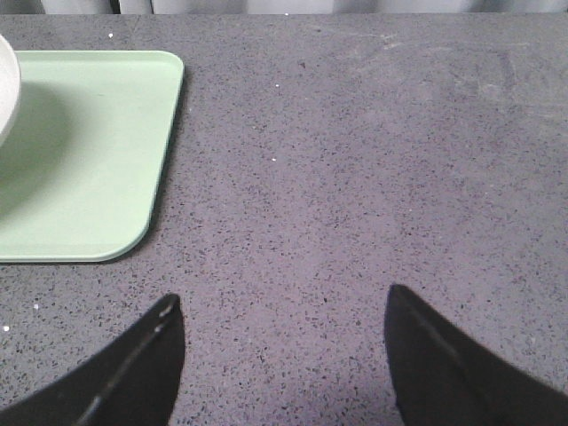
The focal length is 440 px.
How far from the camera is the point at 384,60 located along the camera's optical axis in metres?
0.491

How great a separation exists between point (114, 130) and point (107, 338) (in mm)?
207

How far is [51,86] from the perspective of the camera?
46.0cm

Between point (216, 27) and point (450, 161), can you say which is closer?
point (450, 161)

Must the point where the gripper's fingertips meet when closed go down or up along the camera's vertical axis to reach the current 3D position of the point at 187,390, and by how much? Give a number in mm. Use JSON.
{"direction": "down", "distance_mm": 83}

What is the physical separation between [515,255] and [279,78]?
0.938ft

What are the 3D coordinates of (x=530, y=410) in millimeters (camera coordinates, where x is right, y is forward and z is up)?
(35, 62, -29)

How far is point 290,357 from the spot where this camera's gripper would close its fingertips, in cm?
17.9

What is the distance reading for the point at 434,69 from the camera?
0.480 m

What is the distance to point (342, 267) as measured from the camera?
323mm

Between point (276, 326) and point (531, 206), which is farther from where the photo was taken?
point (531, 206)

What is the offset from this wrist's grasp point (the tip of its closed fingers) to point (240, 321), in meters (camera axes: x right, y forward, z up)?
(-0.031, 0.180, -0.049)

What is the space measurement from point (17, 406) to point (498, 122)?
17.65 inches

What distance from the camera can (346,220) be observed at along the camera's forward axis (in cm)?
35.0

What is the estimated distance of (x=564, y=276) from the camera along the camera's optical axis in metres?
0.318

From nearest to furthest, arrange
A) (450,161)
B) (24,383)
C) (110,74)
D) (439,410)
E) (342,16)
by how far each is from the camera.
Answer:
1. (439,410)
2. (24,383)
3. (450,161)
4. (110,74)
5. (342,16)

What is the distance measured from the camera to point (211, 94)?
0.454 meters

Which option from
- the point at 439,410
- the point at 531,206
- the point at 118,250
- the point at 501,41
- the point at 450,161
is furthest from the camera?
the point at 501,41

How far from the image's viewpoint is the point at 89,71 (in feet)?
1.564

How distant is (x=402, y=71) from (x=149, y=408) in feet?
1.508

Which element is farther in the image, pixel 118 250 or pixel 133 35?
pixel 133 35

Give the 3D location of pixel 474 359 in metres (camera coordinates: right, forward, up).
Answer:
(0.034, 0.078, -0.028)

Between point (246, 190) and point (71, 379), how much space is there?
0.299 metres

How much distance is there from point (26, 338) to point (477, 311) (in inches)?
11.92

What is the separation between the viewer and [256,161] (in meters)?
0.392

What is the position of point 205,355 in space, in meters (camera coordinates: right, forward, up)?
(-0.049, 0.283, -0.098)

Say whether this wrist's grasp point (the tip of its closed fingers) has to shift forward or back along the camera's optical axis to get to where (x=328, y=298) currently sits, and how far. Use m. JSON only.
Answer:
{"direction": "forward", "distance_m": 0.191}
